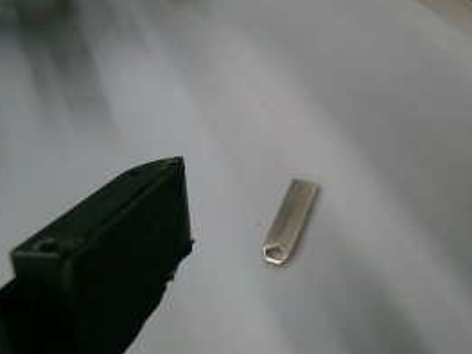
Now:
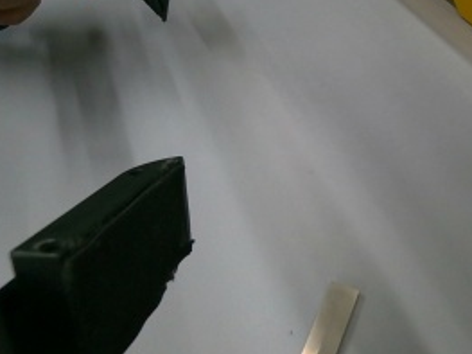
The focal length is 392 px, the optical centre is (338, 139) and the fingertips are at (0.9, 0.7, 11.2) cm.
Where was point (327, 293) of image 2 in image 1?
[290, 187]
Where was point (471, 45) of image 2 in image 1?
out of view
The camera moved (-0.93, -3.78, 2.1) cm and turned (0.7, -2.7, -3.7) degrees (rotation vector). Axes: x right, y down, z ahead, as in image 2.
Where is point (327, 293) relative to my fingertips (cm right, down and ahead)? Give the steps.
Match in image 1: (290, 187)
Lens distortion: small
Without the rotation = (290, 187) rotated by (-0.7, 2.7, 3.7) degrees = (305, 189)
Parallax in y = 189 - 293 = -104 px
Pixels from centre = 189 - 139 = 50 px
Depth = (focal length * move down - pixels from centre * move ahead) / parallax = (392 * (-3.78) - 50 * 2.1) / (-104) = (-1481.76 - 105) / (-104) = -1586.76 / (-104) = 15.3 cm
Right of the camera = (x - centre x) * depth / focal length = (327 - 338) * 15.3 / 392 = -0.4 cm
Down from the camera = (y - centre y) * depth / focal length = (293 - 139) * 15.3 / 392 = 6.0 cm
Offset = (right, down, depth) - fingertips = (-0.4, 6.0, 15.3) - (0.9, 0.7, 11.2) = (-1.3, 5.3, 4.1) cm
Would closing now pinch that exact spot? no
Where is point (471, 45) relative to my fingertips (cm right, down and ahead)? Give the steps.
Match in image 1: out of view, so can't triangulate
Depth by eye: about 23.6 cm
Right of the camera = (x - centre x) * depth / focal length = (471 - 338) * 23.6 / 392 = 8.0 cm
Down from the camera = (y - centre y) * depth / focal length = (45 - 139) * 23.6 / 392 = -5.7 cm
Offset = (right, down, depth) - fingertips = (8.0, -5.7, 23.6) - (0.9, 0.7, 11.2) = (7.1, -6.4, 12.4) cm
Would closing now pinch that exact spot? no
